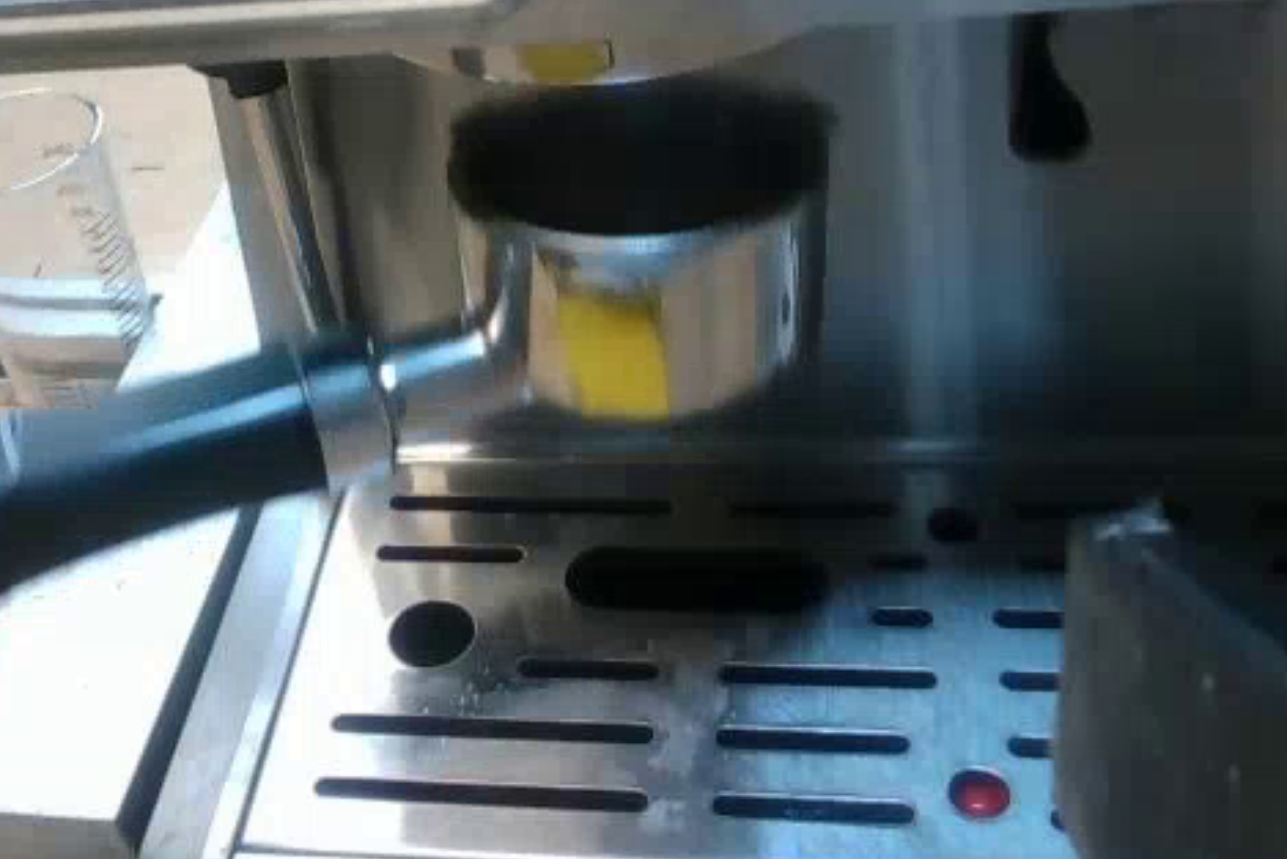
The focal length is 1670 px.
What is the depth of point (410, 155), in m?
0.359
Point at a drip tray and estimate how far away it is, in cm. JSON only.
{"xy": [714, 695], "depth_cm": 34.0}
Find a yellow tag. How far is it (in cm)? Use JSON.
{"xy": [610, 333], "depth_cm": 25.5}
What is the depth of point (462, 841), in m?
0.323
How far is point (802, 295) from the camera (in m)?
0.268
